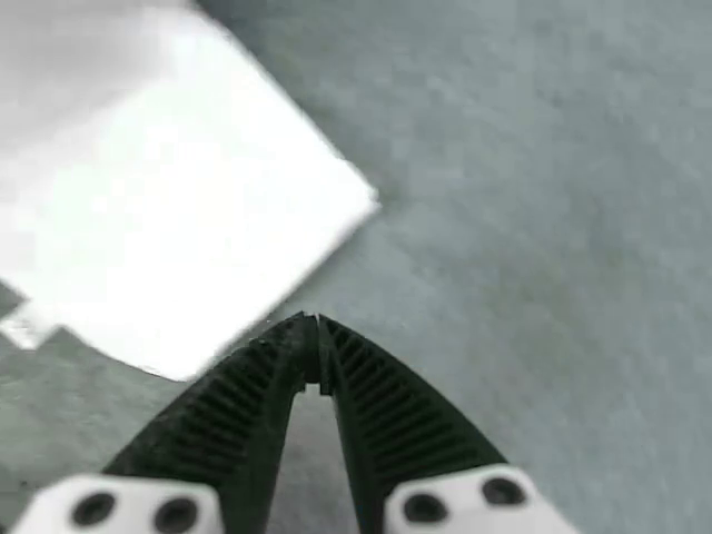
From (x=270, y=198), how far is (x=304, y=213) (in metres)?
0.017

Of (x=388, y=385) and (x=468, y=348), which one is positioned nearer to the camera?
(x=388, y=385)

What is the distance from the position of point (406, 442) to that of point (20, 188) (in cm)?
20.3

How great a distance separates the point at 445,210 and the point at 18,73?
0.637 ft

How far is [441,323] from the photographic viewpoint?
0.270m

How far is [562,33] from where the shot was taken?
0.242 meters

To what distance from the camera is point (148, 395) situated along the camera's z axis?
0.816 feet

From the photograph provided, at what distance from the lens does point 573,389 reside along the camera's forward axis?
29.9 cm

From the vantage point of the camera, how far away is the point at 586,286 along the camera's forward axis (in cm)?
28.2

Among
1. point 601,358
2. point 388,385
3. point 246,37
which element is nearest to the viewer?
point 388,385

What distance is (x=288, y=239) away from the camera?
241mm

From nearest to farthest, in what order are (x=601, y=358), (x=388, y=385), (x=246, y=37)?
1. (x=388, y=385)
2. (x=246, y=37)
3. (x=601, y=358)

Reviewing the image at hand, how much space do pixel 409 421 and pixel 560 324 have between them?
219mm

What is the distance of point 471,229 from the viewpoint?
0.259m

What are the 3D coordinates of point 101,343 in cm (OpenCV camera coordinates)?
(-11.6, 3.9, 23.7)

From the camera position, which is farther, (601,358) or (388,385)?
(601,358)

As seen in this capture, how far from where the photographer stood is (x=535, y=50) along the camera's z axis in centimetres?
24.1

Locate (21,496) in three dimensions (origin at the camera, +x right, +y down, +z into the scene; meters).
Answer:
(-0.163, 0.118, 0.250)

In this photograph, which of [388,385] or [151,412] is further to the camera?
[151,412]

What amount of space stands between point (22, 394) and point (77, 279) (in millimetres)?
63

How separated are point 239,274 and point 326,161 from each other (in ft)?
0.221

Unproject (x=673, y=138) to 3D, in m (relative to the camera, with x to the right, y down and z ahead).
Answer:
(0.171, -0.064, 0.268)

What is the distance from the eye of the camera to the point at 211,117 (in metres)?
0.220
